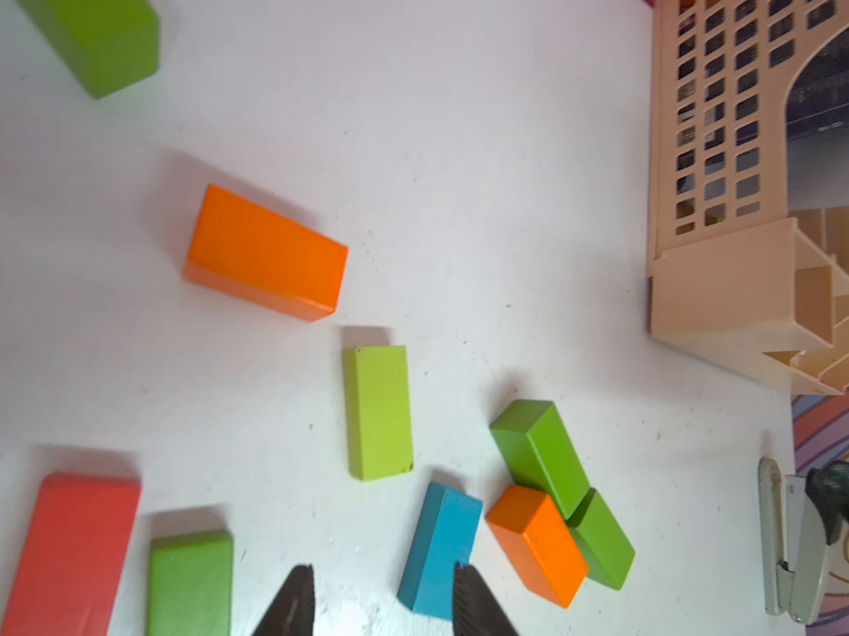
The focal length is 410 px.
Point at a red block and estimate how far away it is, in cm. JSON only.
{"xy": [67, 576], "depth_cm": 13.6}
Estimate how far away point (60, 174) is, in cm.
15.2
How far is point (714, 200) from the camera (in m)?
0.317
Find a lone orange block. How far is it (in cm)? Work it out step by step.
Position in the image: (264, 252)
Edge pixels: (194, 231), (341, 281)
Apparent size = sqrt((341 - 194)**2 + (281 - 231)**2) = 155 px
True size ~ 5.9 cm
Depth = focal length * true size / apparent size = 410 * 5.9 / 155 = 15.6 cm
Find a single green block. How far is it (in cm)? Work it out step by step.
Position in the image: (189, 625)
Edge pixels: (146, 620), (230, 624)
Apparent size = sqrt((230 - 146)**2 + (624 - 620)**2) = 84 px
True size ~ 3.0 cm
Depth = focal length * true size / apparent size = 410 * 3.0 / 84 = 14.6 cm
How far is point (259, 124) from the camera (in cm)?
19.2
